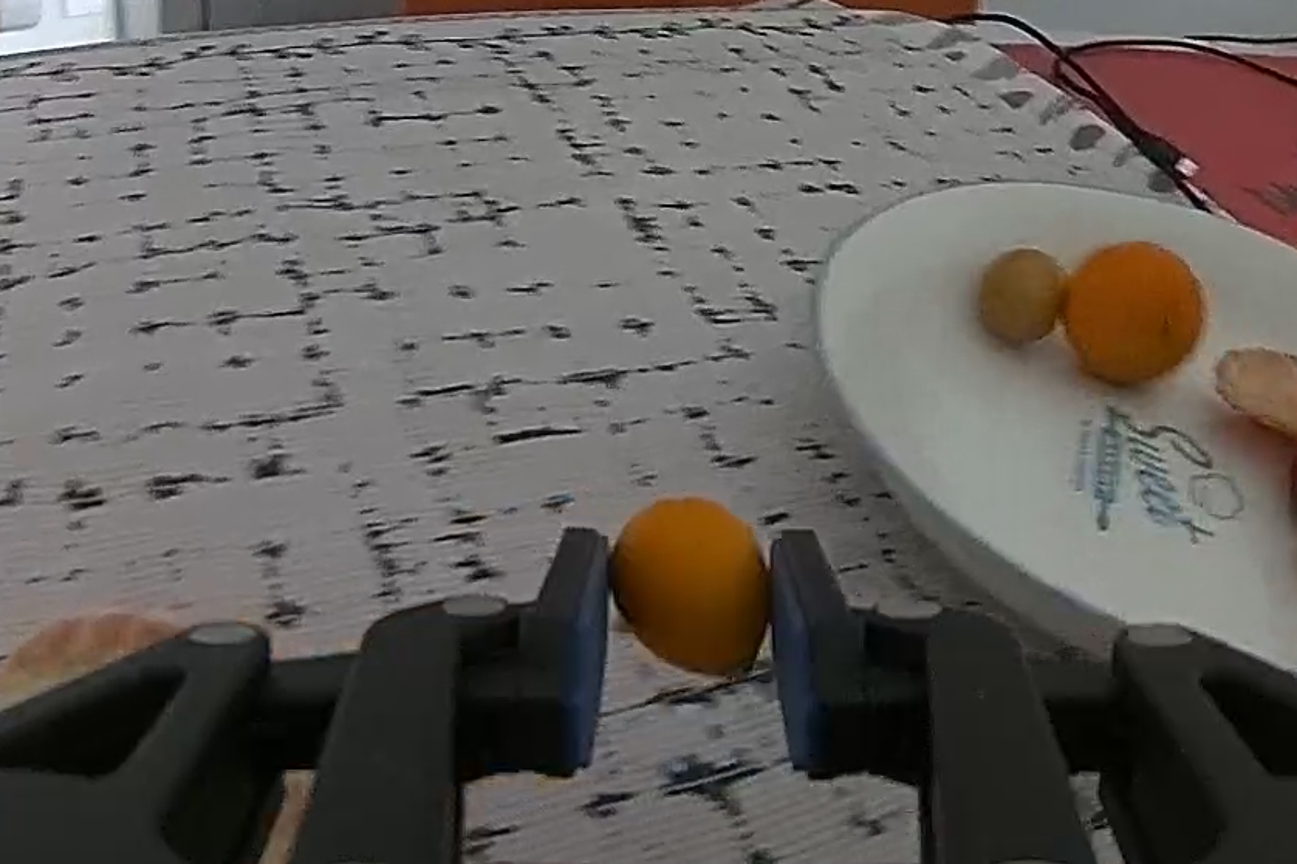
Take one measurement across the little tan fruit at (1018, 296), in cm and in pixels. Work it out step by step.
Actual size ≈ 2.9 cm
Edge pixels: (1007, 348), (1029, 248)
Apparent size = √((1029 - 1007)² + (348 - 248)²) = 102 px
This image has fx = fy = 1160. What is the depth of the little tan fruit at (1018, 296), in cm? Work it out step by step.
Distance = focal length × actual size / apparent size = 1160 × 2.9 / 102 = 33.0 cm
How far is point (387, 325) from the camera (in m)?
0.301
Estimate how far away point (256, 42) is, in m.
0.472
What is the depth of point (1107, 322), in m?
0.309
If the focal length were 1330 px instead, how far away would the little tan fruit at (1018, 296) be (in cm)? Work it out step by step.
Distance = focal length × actual size / apparent size = 1330 × 2.9 / 102 = 37.8 cm
